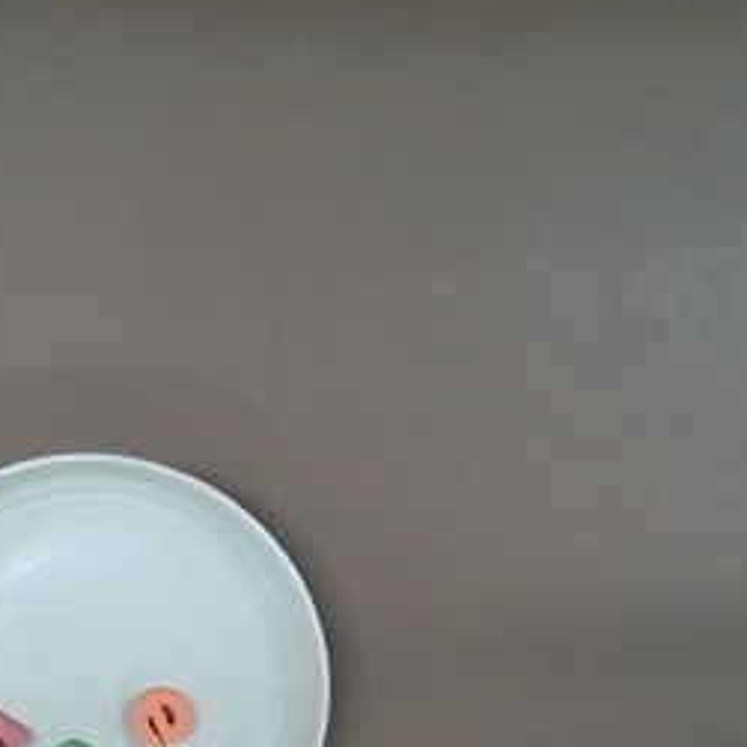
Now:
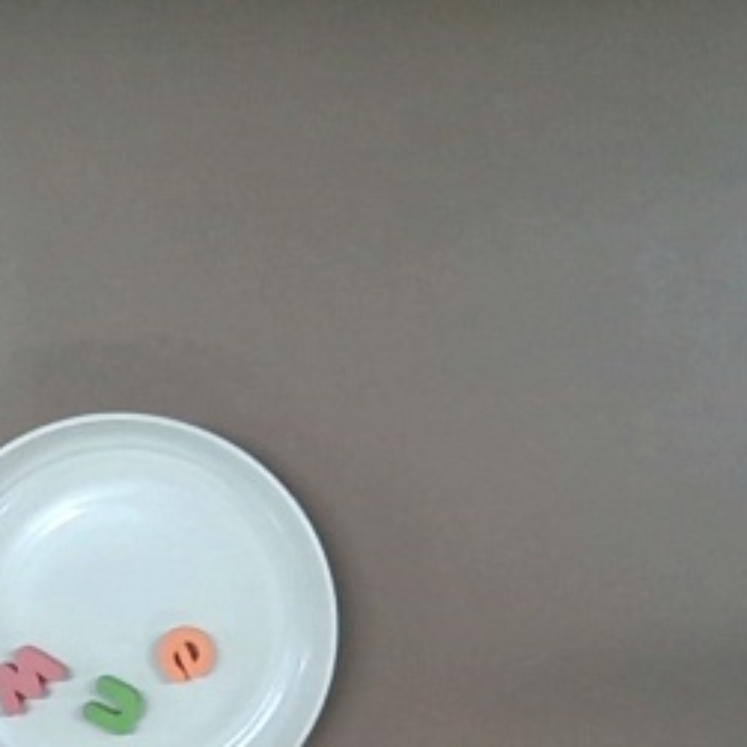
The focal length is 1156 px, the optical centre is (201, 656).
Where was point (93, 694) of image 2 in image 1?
out of view
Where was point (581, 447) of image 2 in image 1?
[597, 497]
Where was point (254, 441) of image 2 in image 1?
[240, 485]
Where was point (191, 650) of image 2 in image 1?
[168, 713]
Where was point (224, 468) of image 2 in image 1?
[207, 516]
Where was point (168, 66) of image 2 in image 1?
[150, 67]
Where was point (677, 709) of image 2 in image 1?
out of view
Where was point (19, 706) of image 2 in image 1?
out of view
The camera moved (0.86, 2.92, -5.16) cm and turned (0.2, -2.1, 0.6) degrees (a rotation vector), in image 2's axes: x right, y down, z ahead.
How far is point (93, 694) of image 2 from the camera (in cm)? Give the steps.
In image 1: out of view, so can't triangulate
Depth ≈ 55.6 cm
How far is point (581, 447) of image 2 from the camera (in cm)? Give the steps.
In image 1: (597, 497)
Lens distortion: small
Without the rotation = (597, 497) rotated by (-0.2, 2.1, -0.6) degrees = (643, 495)
Disparity in x = 643 − 581 = 62 px
Pixels from centre = 643 − 201 = 442 px
Depth = (focal length × move right − pixels from centre × move ahead) / disparity = (1156 × 0.86 − 442 × (-5.16)) / 62 = (994.16 − (-2280.72)) / 62 = 3274.88 / 62 = 52.8 cm
